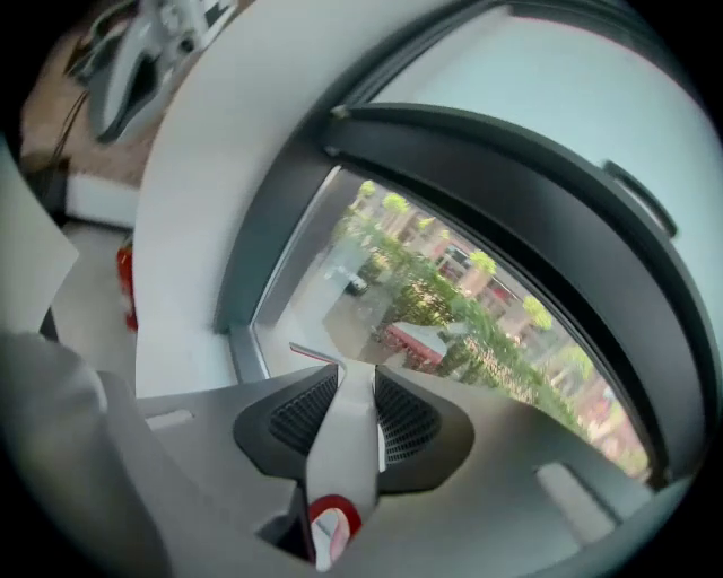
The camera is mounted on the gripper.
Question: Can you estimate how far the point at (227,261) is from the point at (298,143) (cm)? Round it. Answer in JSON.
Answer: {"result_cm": 34}

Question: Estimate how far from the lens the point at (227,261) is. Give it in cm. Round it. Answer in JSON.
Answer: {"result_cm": 39}

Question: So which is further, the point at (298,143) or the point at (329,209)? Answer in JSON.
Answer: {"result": "point at (329,209)"}

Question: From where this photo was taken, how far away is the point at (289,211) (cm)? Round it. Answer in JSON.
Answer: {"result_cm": 37}

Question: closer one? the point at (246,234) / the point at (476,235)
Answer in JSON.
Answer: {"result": "point at (476,235)"}

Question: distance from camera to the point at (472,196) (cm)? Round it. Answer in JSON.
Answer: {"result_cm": 14}

